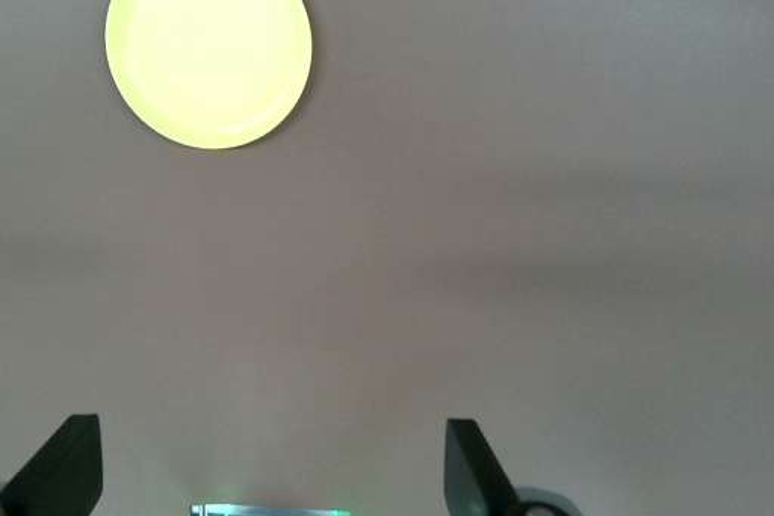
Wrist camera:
**Tell the distance of the fingers tips to the yellow plate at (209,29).
1: 28.2 inches 2: 17.6 inches**
2

